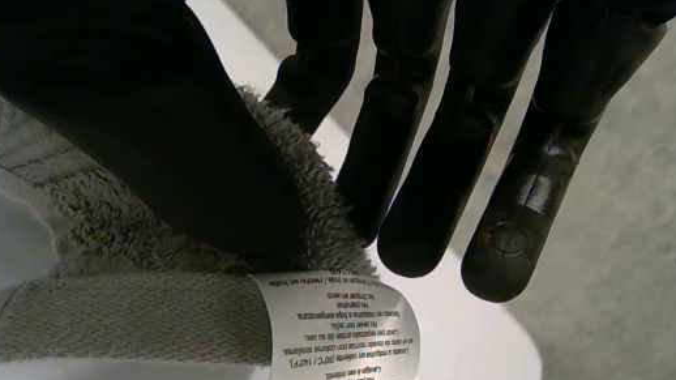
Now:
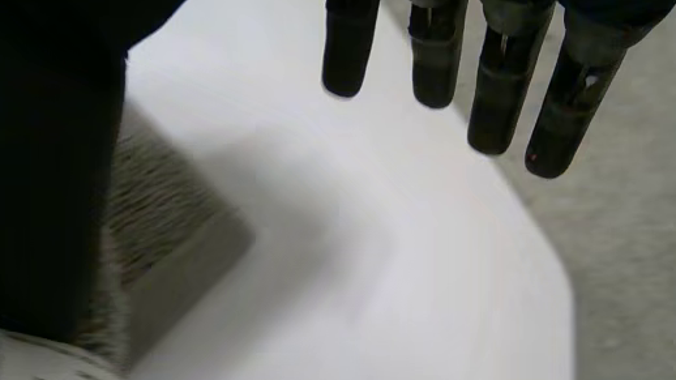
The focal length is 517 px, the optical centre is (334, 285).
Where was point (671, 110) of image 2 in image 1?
[591, 221]
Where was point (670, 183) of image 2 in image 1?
[603, 273]
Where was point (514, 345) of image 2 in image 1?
out of view
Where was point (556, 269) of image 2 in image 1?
[527, 345]
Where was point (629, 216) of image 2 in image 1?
[578, 299]
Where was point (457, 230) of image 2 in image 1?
[431, 326]
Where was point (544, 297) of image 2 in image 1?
[512, 368]
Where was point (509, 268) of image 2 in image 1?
[477, 349]
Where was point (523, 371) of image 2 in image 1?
out of view
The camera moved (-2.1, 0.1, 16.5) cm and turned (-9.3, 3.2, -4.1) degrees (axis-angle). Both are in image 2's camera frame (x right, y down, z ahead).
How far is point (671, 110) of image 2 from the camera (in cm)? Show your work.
Same point in image 1: (591, 221)
Lens distortion: small
With the camera's turn undone = (591, 221) rotated by (9.3, -3.2, 4.1) degrees = (570, 154)
Disparity in x = 570 - 671 = -101 px
Pixels from centre = 570 - 334 = 236 px
Depth = (focal length · move right - pixels from centre · move ahead) / disparity = (517 · (-2.1) - 236 · 16.5) / (-101) = (-1085.7 - 3894) / (-101) = -4979.7 / (-101) = 49.3 cm
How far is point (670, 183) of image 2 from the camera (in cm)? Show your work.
Same point in image 1: (603, 273)
Lens distortion: small
With the camera's turn undone = (603, 273) rotated by (9.3, -3.2, 4.1) degrees = (574, 208)
Disparity in x = 574 - 670 = -96 px
Pixels from centre = 574 - 334 = 240 px
Depth = (focal length · move right - pixels from centre · move ahead) / disparity = (517 · (-2.1) - 240 · 16.5) / (-96) = (-1085.7 - 3960) / (-96) = -5045.7 / (-96) = 52.6 cm
